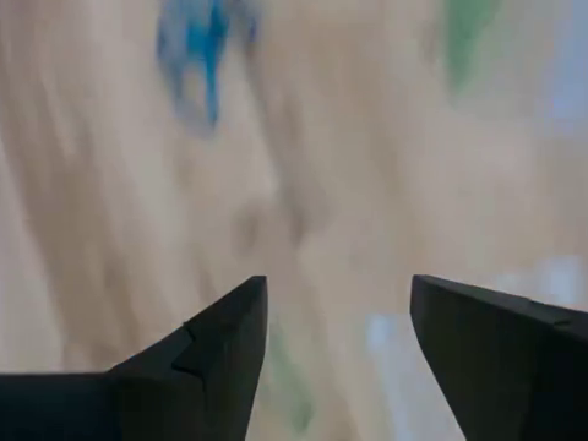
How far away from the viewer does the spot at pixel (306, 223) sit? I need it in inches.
Approximately 10.9 inches.
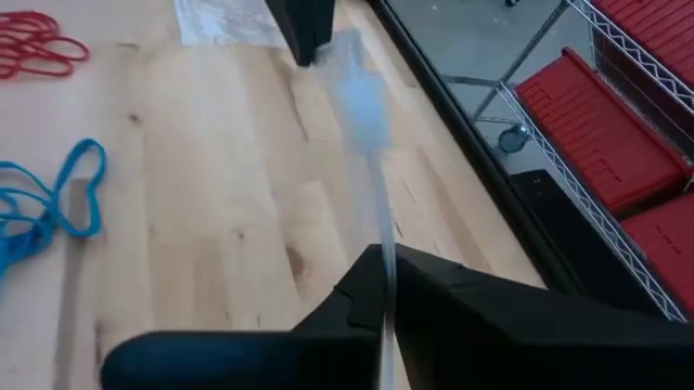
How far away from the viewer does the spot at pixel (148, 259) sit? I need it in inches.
Approximately 8.6 inches.
